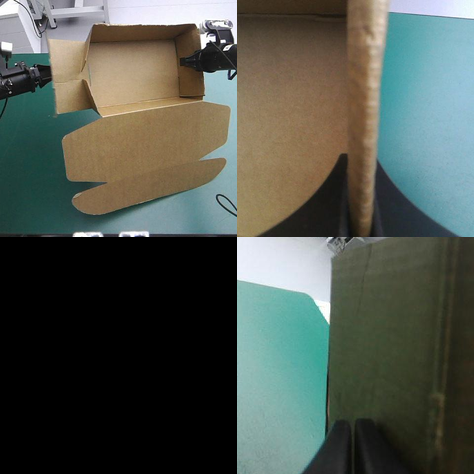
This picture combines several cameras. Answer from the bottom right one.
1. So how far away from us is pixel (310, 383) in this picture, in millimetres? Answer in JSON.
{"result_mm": 671}
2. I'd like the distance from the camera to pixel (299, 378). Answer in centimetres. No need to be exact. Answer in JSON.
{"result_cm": 65}
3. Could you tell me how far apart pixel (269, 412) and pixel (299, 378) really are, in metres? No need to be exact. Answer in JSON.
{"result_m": 0.13}
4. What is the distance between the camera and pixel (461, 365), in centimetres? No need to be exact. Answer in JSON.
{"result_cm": 8}
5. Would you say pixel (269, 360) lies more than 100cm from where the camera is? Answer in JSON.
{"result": false}
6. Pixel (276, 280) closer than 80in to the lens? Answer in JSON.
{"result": true}
